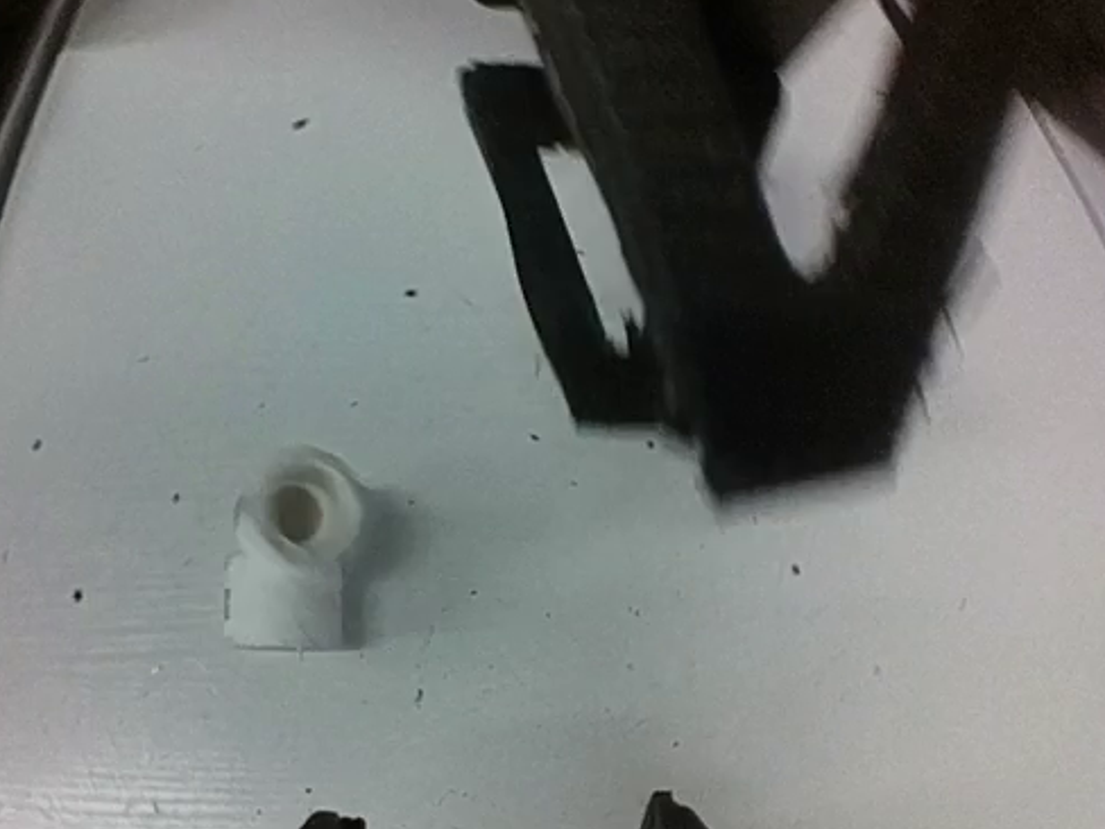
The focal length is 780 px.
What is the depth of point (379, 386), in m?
0.296
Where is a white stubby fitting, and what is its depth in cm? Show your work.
Pixel: (300, 526)
Edge pixels: (237, 542), (345, 557)
Size in pixels = sqrt((345 - 237)^2 + (557 - 542)^2) = 109 px
Actual size ≈ 3.7 cm
Distance from the camera = focal length * actual size / size in pixels = 780 * 3.7 / 109 = 26.5 cm
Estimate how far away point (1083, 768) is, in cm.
29.2
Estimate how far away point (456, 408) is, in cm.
29.9
